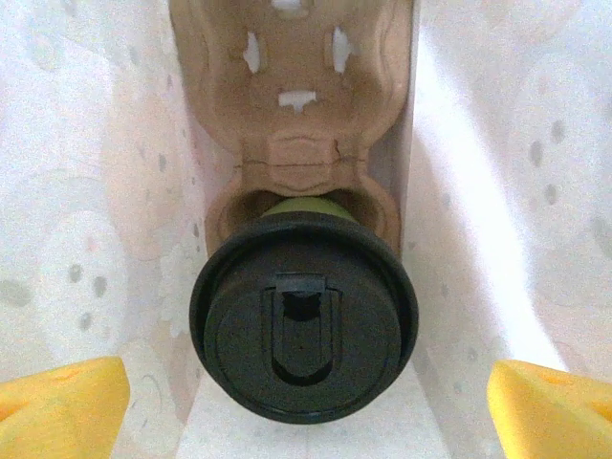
Q1. distance from camera to point (x=523, y=377)? In millimeters, please.
A1. 79 mm

Q2. distance from camera to point (x=493, y=392)? In millimeters, please.
A2. 91 mm

Q3. distance from camera to point (x=93, y=407)? In millimeters, please.
A3. 80 mm

Q4. distance from camera to point (x=84, y=381)? In millimeters, please.
A4. 78 mm

Q5. distance from camera to point (x=30, y=417)? In millimeters, please.
A5. 63 mm

